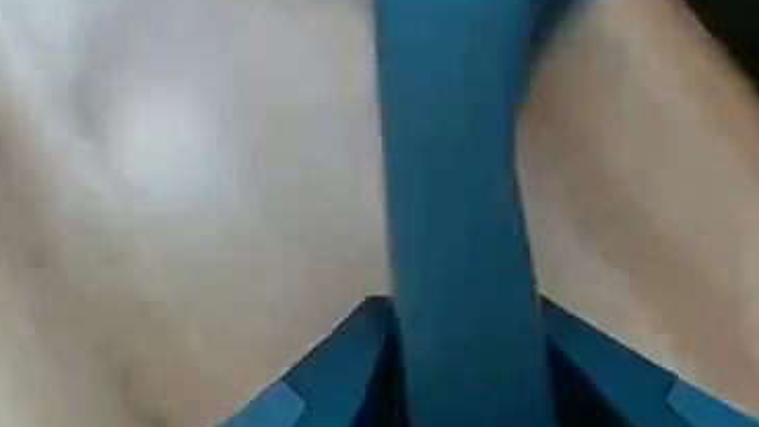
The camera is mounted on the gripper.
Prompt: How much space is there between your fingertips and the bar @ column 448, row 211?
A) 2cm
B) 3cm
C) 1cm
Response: B

